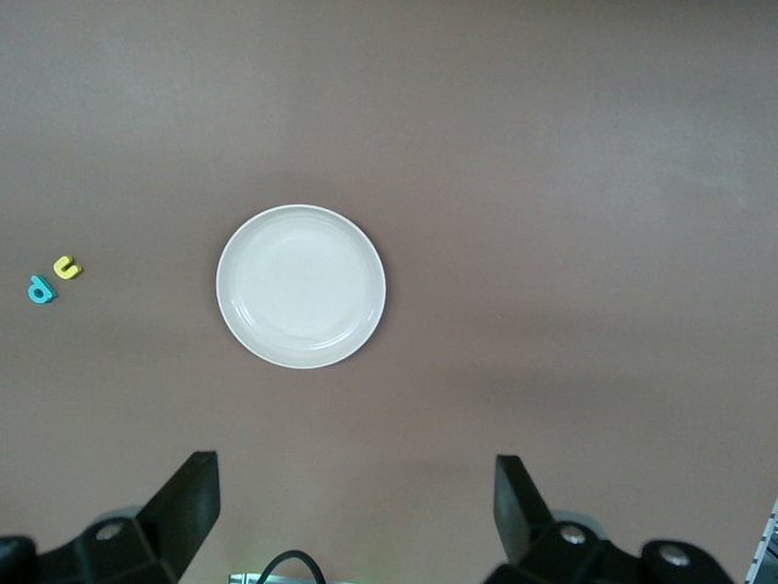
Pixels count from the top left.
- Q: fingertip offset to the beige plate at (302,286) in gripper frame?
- 3.8 inches to the left, 0.8 inches up and 16.6 inches forward
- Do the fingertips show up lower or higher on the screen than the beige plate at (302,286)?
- lower
